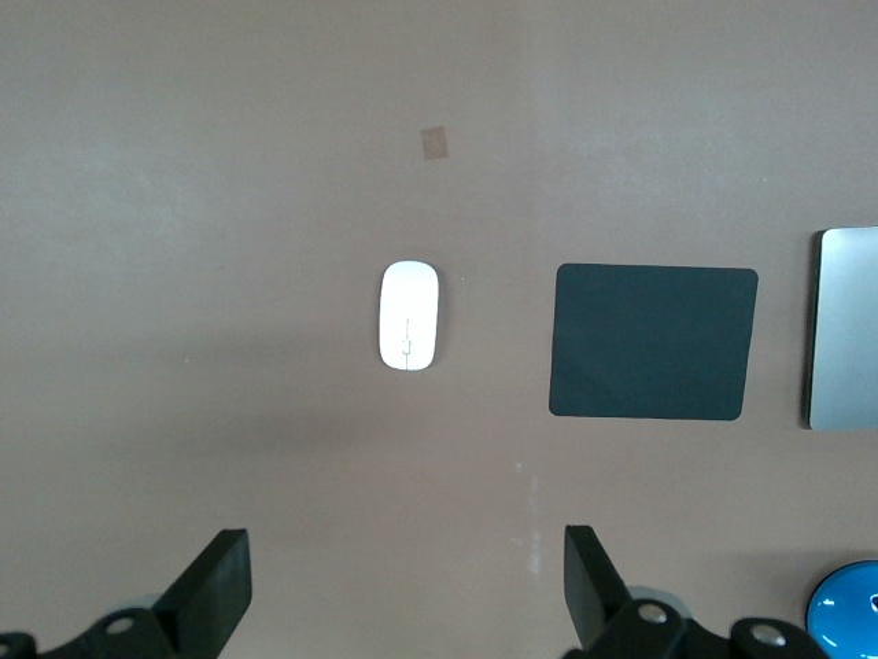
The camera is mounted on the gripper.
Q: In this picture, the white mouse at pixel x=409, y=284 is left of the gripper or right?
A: left
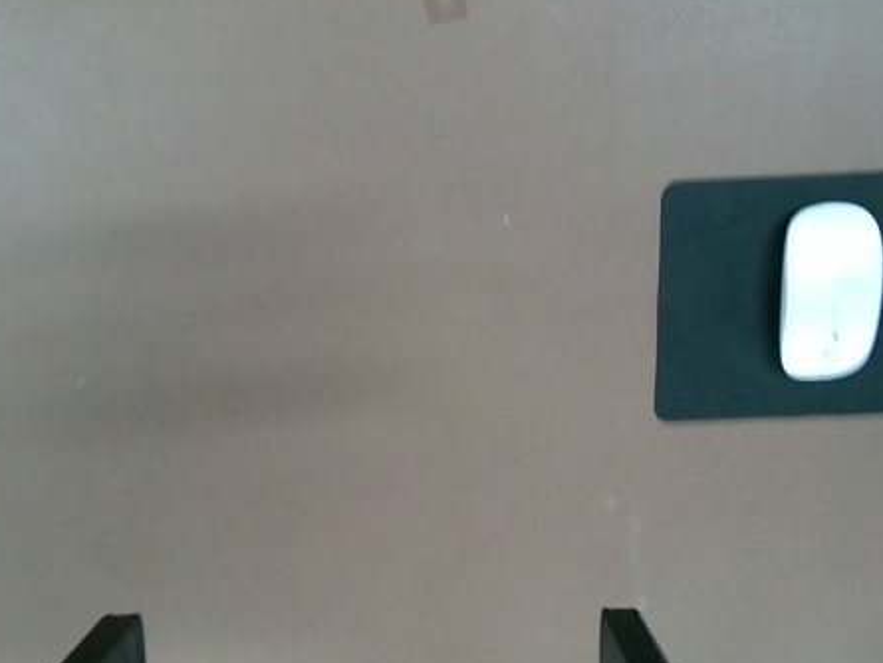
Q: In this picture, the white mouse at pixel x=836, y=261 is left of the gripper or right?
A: right
